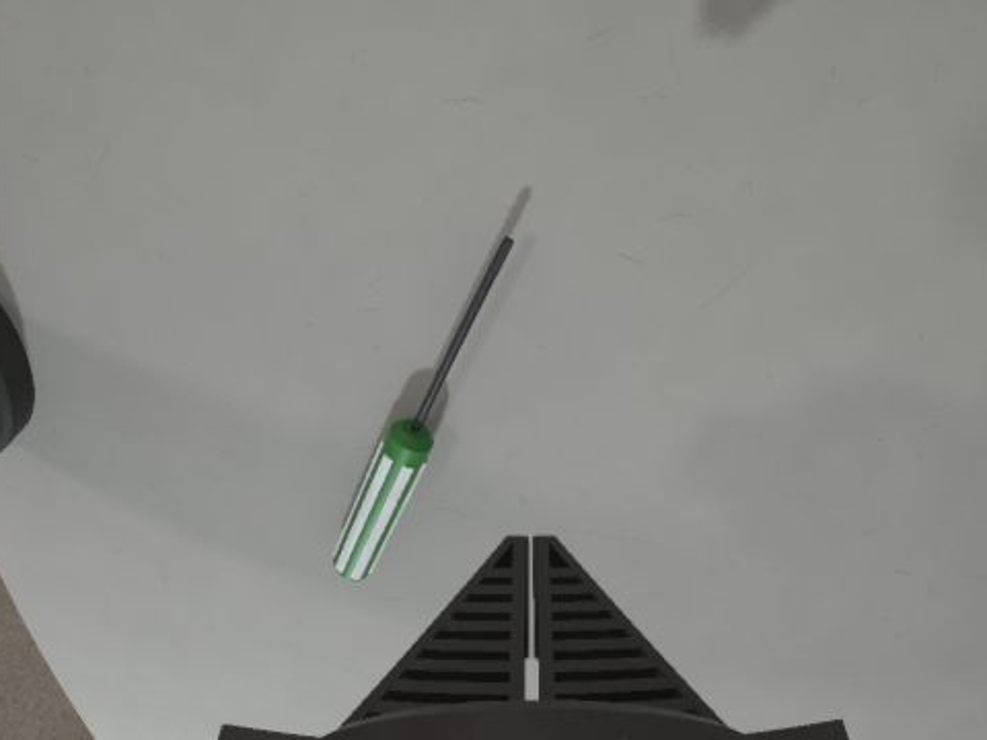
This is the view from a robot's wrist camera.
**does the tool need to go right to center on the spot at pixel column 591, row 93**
yes

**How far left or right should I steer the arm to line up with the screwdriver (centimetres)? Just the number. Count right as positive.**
-4.1

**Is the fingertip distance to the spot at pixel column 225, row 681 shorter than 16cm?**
no

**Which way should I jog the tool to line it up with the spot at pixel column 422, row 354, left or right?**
left

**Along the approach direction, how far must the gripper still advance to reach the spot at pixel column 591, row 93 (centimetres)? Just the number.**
8.0

